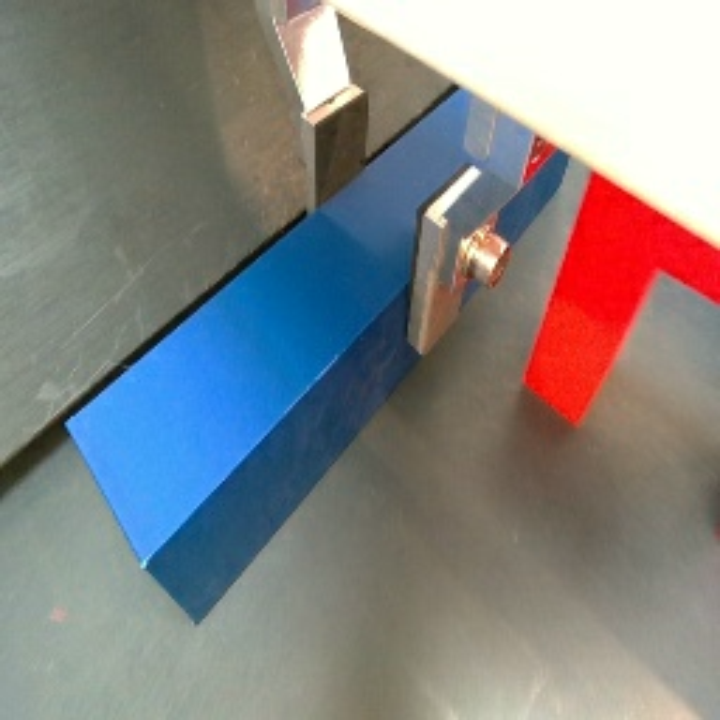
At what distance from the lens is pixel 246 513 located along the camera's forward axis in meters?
0.128

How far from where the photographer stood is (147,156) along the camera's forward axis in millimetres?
154

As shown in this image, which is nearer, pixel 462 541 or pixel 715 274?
pixel 715 274

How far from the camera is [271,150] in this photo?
0.586 ft

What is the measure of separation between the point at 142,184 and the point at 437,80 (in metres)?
0.153

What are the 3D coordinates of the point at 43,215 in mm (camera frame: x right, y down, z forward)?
(-98, -35, 138)

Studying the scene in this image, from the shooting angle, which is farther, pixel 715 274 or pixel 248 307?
pixel 248 307

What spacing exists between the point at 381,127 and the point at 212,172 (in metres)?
0.084

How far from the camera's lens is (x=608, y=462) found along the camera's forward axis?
0.446 ft

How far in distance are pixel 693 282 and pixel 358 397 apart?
9.5 centimetres

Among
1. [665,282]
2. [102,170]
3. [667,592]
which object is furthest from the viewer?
[665,282]

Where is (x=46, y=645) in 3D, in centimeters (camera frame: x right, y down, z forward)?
(-8.2, 5.7, 11.7)

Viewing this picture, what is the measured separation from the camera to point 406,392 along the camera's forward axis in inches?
5.97

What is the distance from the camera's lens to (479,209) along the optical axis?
5.01 inches

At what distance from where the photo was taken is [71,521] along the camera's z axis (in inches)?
5.27

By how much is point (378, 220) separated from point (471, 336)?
4.6cm

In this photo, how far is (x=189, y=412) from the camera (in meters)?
0.121

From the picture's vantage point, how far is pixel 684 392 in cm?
14.7

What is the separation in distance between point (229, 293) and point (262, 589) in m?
0.068

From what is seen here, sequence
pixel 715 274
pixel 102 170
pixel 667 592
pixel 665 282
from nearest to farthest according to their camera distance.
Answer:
1. pixel 715 274
2. pixel 667 592
3. pixel 102 170
4. pixel 665 282

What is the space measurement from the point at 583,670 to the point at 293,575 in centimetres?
7.7

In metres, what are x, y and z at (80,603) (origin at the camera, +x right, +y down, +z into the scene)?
(-0.076, 0.051, 0.122)
